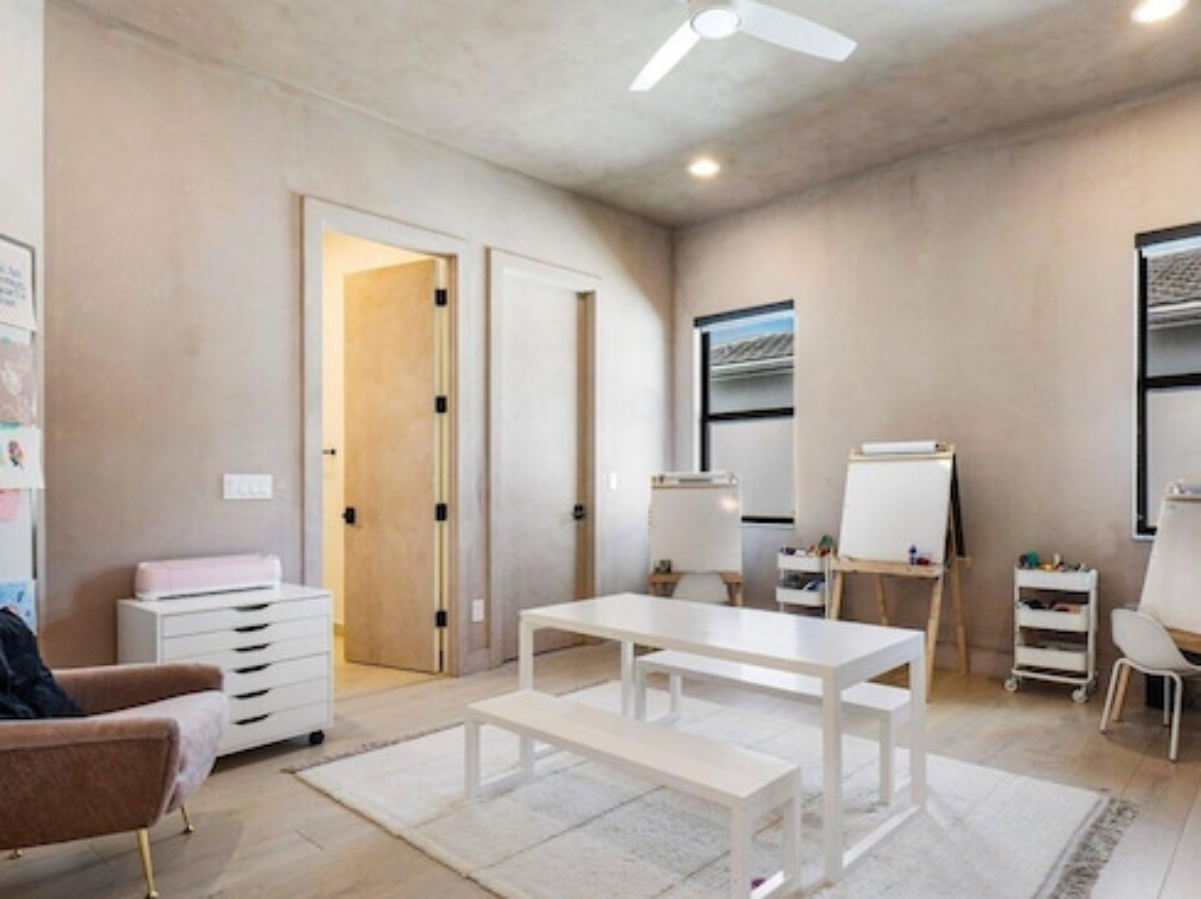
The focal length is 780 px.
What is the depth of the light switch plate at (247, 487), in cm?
376.4
